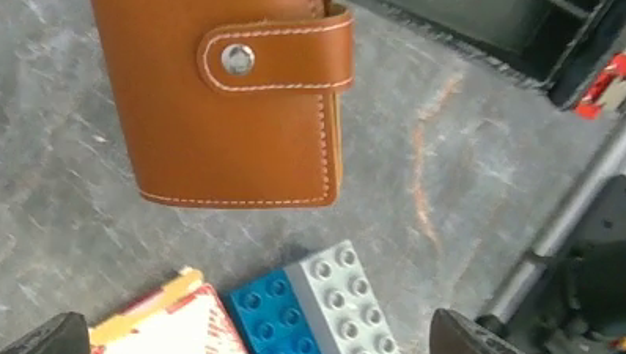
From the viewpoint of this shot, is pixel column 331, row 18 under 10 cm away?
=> no
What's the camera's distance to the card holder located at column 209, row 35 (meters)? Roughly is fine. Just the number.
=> 0.20
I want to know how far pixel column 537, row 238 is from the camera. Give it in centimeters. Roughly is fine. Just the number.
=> 47
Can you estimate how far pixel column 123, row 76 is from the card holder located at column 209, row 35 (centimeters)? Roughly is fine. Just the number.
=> 3
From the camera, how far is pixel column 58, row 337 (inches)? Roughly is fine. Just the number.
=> 5
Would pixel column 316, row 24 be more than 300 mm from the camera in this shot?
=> no
